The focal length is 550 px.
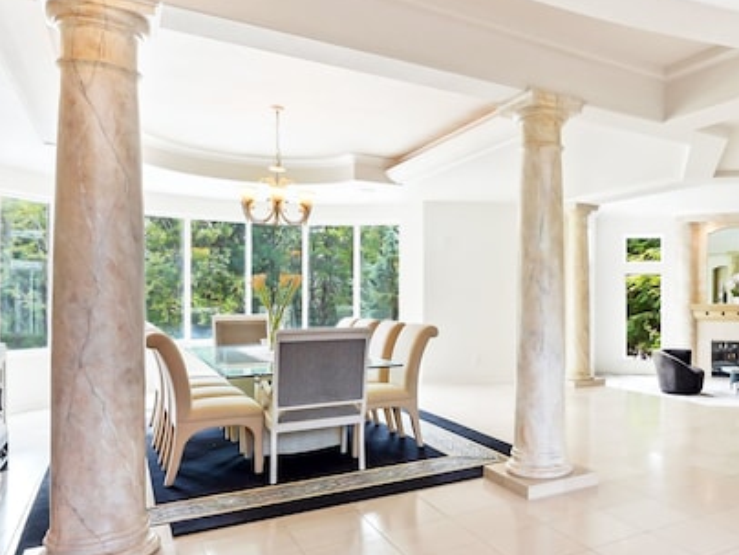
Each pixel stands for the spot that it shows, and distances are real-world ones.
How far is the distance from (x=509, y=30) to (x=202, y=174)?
4.14 metres

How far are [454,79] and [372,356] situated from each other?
3037 millimetres

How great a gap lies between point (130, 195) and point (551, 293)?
2.56 meters

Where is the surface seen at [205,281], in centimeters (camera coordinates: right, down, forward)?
(-232, 5, 807)

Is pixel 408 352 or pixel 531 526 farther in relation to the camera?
pixel 408 352

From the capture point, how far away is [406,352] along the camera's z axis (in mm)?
4821

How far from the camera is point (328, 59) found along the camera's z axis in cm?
299

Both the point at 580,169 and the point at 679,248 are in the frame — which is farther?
the point at 679,248

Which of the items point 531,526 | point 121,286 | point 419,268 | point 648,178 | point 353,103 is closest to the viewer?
point 121,286

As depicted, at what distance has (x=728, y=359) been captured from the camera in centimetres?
951

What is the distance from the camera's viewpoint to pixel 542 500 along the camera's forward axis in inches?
135

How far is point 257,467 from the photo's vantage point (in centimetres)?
402

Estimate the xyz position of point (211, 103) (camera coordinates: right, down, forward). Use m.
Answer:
(-1.31, -1.46, 4.71)

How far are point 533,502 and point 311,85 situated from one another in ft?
11.0

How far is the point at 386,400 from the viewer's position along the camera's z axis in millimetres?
4534

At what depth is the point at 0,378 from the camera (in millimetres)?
3854

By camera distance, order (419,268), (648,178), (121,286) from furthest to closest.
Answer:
(419,268), (648,178), (121,286)

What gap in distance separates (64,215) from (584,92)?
315 cm

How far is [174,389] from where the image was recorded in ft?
12.6

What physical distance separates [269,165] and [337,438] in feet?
11.4

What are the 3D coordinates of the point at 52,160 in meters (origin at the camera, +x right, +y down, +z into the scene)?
(-3.15, -1.17, 5.73)

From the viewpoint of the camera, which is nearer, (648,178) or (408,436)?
(408,436)

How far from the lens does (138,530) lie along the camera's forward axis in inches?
99.6
